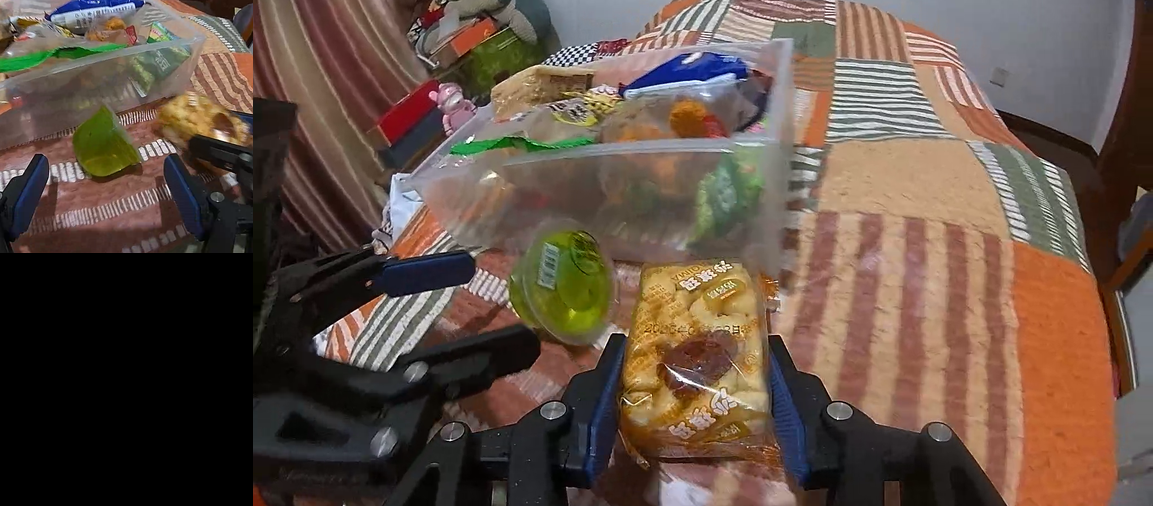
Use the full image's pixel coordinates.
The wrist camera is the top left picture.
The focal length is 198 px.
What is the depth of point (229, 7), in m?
1.576
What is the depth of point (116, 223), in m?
0.116
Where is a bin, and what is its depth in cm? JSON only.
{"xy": [75, 73], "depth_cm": 11.7}
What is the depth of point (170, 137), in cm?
15.9
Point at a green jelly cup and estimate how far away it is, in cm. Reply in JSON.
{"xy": [104, 145], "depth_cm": 12.6}
